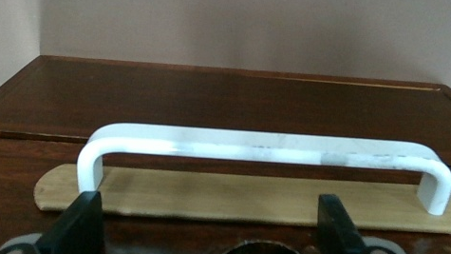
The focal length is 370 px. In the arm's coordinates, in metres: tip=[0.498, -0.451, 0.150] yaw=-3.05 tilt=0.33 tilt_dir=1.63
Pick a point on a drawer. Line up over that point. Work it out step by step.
Drawer: at (258, 195)
Going straight down, the gripper lands at: (209, 213)
Error right in the picture ≈ 0.022 m
Error up in the picture ≈ 0.004 m
Picture right, in the arm's axes = (cos(yaw), sin(yaw)) = (cos(-3.05), sin(-3.05)) = (-0.996, -0.091)
Picture up, in the arm's axes = (-sin(yaw), cos(yaw)) = (0.091, -0.996)
Move = error right × picture right + error up × picture up = 0.022 × (-0.996, -0.091) + 0.004 × (0.091, -0.996) = (-0.022, -0.006) m
Goal = tip + move = (0.498, -0.451) + (-0.022, -0.006) = (0.476, -0.457) m
Length of the move = √((-0.022)² + (-0.006)²) = 0.023 m
Lined up before the move (within 0.02 m)? 0.023 ≥ 0.02, so no
